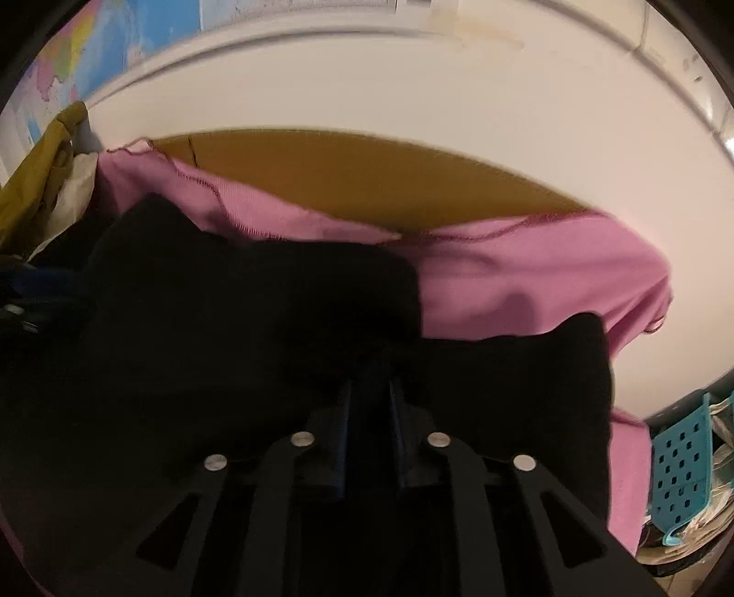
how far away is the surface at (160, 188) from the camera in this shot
0.188 metres
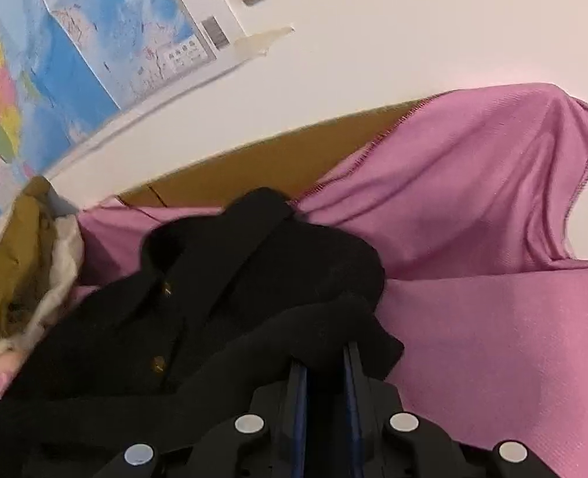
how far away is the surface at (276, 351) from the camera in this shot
0.121 metres
